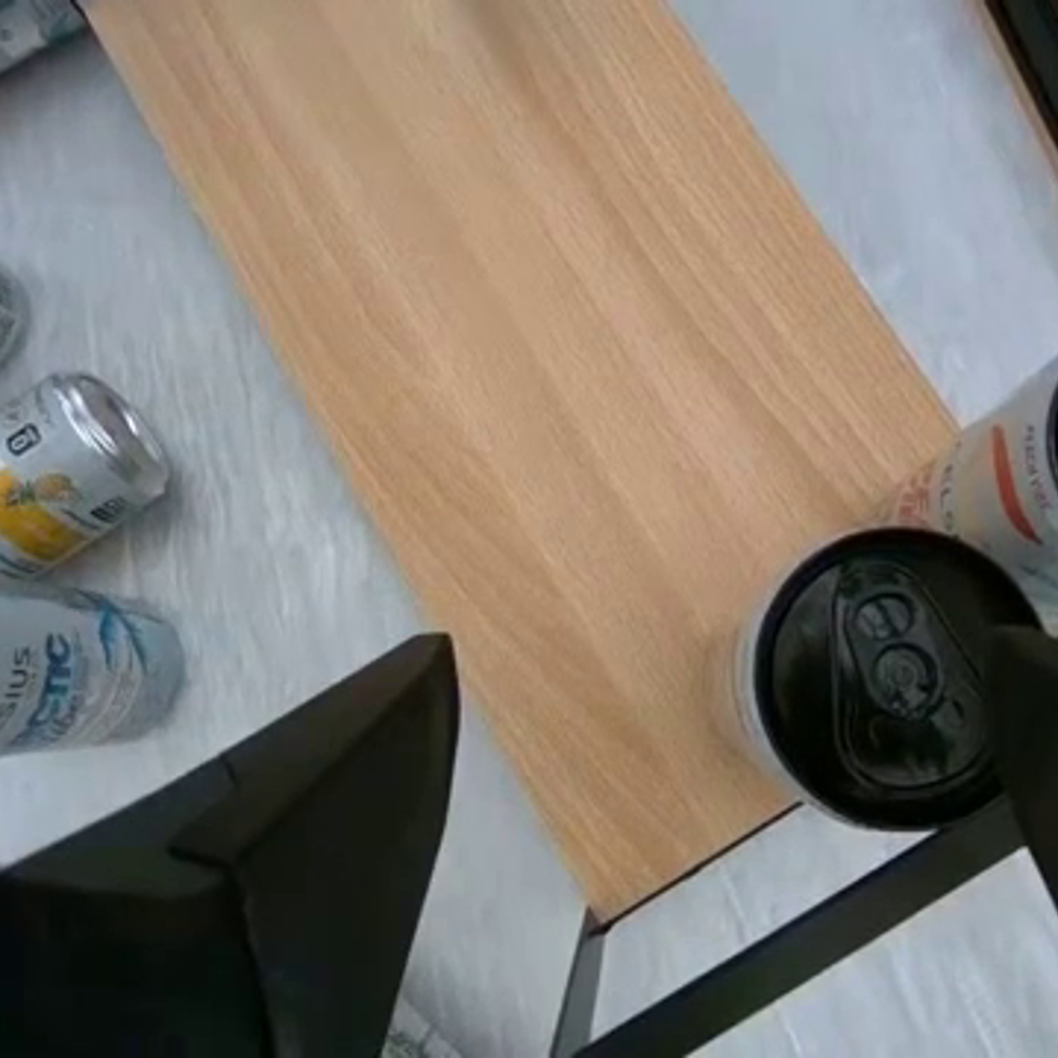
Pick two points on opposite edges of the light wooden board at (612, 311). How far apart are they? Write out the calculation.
Real size ≈ 19.2 cm
Opposite edges: (344, 465), (801, 204)
Apparent size = √((801 - 344)² + (465 - 204)²) = 526 px
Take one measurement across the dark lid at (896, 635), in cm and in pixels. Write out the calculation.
Real size ≈ 5.4 cm
Opposite edges: (853, 822), (921, 530)
Apparent size = √((921 - 853)² + (822 - 530)²) = 300 px
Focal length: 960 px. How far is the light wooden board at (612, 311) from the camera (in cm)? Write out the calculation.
Distance from the camera = focal length × real size / apparent size = 960 × 19.2 / 526 = 35.0 cm
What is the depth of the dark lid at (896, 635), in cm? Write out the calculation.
Distance from the camera = focal length × real size / apparent size = 960 × 5.4 / 300 = 17.3 cm
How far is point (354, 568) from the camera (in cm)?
37.8
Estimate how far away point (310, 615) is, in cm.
37.6
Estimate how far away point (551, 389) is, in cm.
34.3
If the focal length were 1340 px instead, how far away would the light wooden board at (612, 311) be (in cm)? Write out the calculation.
Distance from the camera = focal length × real size / apparent size = 1340 × 19.2 / 526 = 48.9 cm
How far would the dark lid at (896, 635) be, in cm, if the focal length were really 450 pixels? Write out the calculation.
Distance from the camera = focal length × real size / apparent size = 450 × 5.4 / 300 = 8.1 cm
